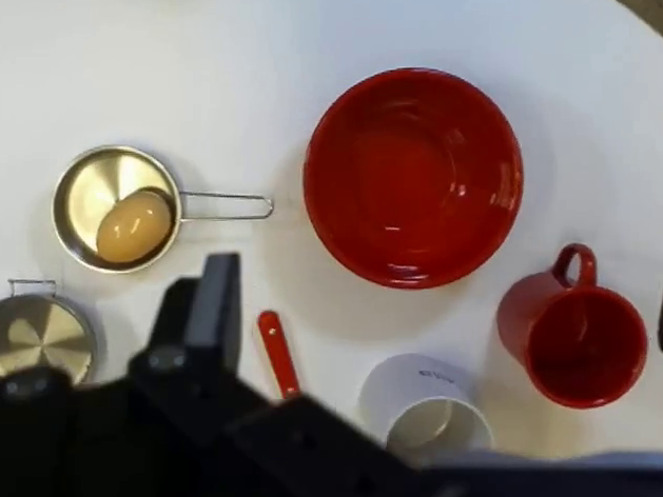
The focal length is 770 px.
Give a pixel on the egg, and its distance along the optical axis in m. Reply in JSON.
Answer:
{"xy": [136, 227], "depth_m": 0.601}

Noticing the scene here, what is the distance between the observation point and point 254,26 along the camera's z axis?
1.964 feet

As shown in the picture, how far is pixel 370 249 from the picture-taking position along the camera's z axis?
1.866ft

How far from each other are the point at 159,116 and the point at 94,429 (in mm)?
521

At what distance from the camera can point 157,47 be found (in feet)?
1.958

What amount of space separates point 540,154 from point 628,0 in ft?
2.828

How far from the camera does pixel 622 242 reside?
618 millimetres

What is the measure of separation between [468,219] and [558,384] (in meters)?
0.132

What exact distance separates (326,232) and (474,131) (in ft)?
0.415

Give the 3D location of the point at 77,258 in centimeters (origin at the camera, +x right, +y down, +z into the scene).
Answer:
(-19.6, 0.8, 59.3)

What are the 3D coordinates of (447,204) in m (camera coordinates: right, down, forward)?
(0.086, -0.033, 0.577)

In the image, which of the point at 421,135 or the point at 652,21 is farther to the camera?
the point at 652,21

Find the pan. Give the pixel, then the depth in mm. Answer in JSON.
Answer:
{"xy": [90, 192], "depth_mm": 603}

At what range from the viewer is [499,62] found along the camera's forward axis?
0.604 meters

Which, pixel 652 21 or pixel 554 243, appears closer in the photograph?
pixel 554 243

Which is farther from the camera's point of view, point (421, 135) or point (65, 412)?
point (421, 135)

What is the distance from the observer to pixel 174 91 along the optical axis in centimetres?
60.2

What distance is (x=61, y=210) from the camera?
0.596m

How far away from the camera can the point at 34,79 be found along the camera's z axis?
595mm
